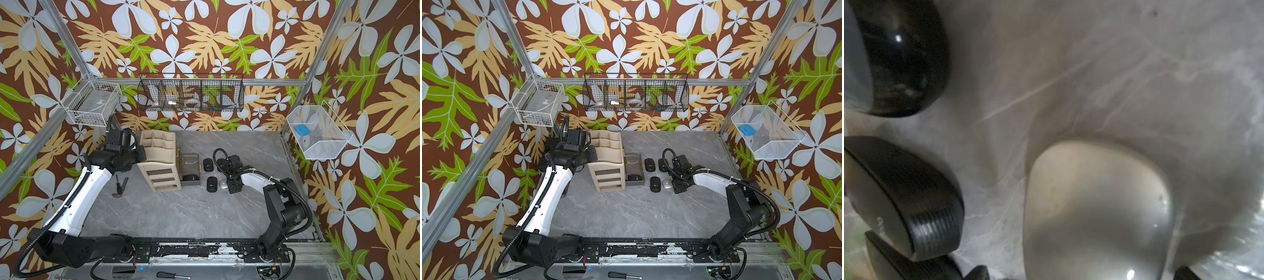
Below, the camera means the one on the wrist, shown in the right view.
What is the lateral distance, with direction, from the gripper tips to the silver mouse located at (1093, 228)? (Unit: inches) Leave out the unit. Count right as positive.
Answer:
+0.2
